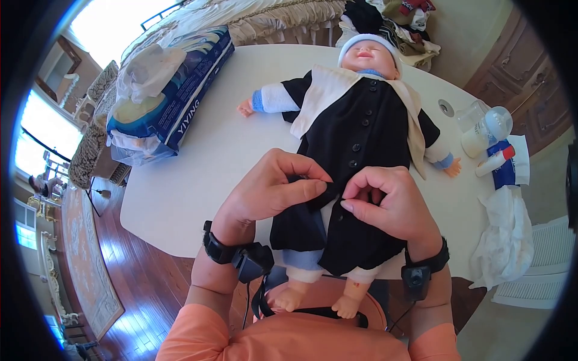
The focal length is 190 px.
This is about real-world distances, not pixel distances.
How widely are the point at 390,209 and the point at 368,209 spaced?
0.073 feet

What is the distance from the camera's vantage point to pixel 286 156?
6.94 inches

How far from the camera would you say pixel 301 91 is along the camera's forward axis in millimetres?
287

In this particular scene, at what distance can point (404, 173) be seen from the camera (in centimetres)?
15.7

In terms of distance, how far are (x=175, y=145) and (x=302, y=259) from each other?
12.42 inches

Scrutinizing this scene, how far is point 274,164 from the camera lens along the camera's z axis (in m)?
0.172

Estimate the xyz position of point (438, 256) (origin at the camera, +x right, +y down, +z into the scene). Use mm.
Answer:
(173, 86, 167)

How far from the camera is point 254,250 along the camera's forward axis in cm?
20.0

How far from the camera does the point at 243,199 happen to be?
17.1cm

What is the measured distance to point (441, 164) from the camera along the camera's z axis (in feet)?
0.887

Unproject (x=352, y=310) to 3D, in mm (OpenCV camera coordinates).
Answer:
(78, 178, 214)

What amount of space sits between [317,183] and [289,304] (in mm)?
159

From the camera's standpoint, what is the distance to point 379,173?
16.5 cm

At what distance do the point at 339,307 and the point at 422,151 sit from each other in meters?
0.290

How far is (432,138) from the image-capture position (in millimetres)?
259

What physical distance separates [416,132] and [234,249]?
0.325 metres

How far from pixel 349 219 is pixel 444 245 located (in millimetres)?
134

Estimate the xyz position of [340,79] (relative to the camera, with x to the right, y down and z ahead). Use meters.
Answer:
(0.066, -0.167, 0.248)
